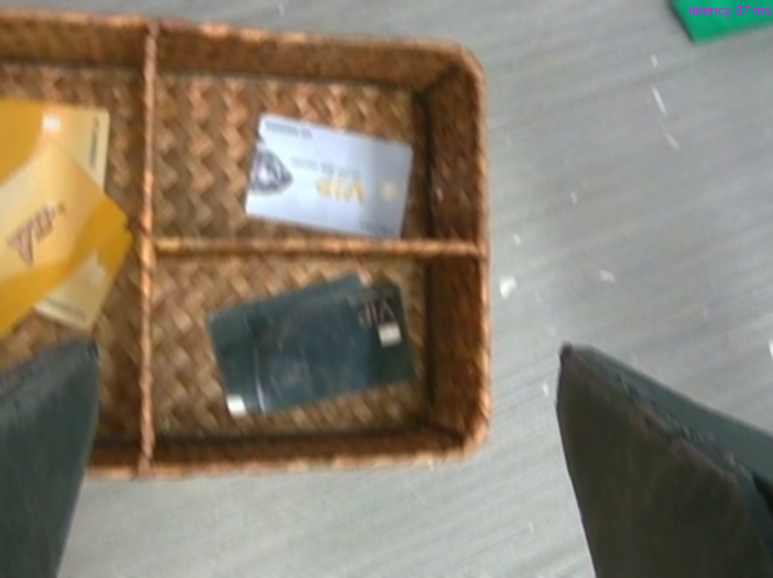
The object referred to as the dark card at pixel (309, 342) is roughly 8.3 centimetres long.
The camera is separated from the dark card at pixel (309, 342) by 41.4 centimetres.
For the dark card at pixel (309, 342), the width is 5.4 centimetres.
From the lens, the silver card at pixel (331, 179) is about 42.2 centimetres away.
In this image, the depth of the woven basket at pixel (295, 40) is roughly 34.6 centimetres.
